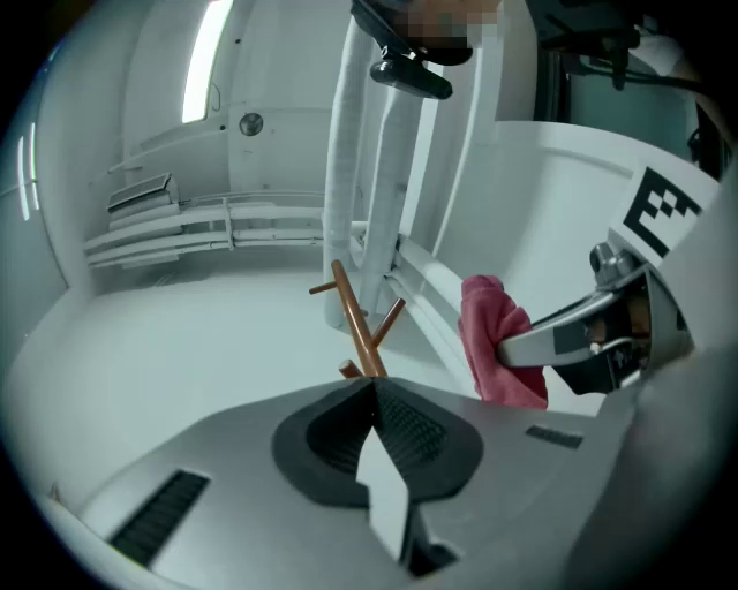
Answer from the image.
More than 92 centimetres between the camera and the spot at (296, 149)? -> Yep.
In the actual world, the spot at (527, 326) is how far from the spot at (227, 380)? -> Approximately 91.8 centimetres.
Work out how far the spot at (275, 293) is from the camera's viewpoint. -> Approximately 106.8 centimetres.
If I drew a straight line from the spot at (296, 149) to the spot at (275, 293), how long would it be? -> Approximately 127.3 centimetres.
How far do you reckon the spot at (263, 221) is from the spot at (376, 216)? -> Approximately 106.9 centimetres.
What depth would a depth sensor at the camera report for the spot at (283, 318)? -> Approximately 91.0 centimetres.
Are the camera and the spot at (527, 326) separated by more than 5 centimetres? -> Yep.
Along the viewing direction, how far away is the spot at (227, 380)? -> Approximately 56.4 centimetres.
